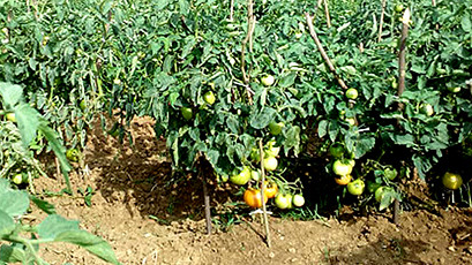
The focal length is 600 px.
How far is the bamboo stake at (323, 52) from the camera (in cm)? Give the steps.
Edge pixels: (305, 15), (344, 91)
Actual size ~ 34.3 cm
Size in pixels = sqrt((344 - 305)**2 + (91 - 15)**2) = 85 px
Depth = focal length * actual size / size in pixels = 600 * 34.3 / 85 = 242.1 cm
